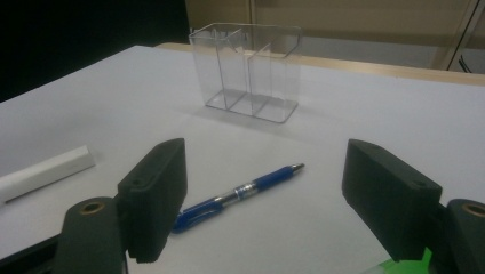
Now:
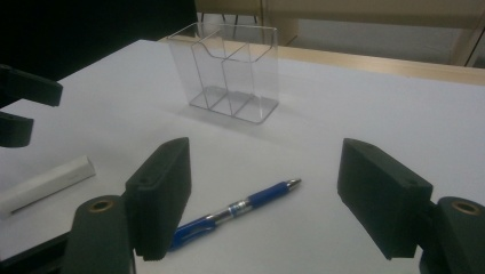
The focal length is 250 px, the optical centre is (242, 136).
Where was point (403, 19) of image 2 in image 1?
[385, 37]
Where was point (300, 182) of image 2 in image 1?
[303, 166]
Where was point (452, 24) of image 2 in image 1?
[430, 42]
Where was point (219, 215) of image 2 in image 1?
[226, 197]
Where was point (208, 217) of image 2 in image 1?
[217, 199]
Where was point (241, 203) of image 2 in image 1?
[248, 186]
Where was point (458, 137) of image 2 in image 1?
[449, 126]
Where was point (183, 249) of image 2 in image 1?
[190, 231]
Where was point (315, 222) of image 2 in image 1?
[320, 202]
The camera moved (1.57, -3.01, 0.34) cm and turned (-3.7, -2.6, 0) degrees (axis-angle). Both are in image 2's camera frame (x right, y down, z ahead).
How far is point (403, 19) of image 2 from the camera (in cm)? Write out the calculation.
In image 1: (385, 37)
Lens distortion: small
With the camera's turn undone = (385, 37) rotated by (3.7, 2.6, 0) degrees = (405, 15)
Parallax in y = 15 − 19 = -4 px, too small to triangulate
Depth by eye ≈ 141.1 cm
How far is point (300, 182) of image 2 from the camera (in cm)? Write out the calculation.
In image 1: (303, 166)
Lens distortion: small
With the camera's turn undone = (303, 166) rotated by (3.7, 2.6, 0) degrees = (315, 150)
Parallax in y = 150 − 182 = -32 px
Pixels from centre = 150 − 136 = 14 px
Depth = (focal length × move down − pixels from centre × move ahead) / parallax = (250 × (-3.01) − 14 × 0.34) / (-32) = (-752.5 − 4.76) / (-32) = -757.26 / (-32) = 23.7 cm
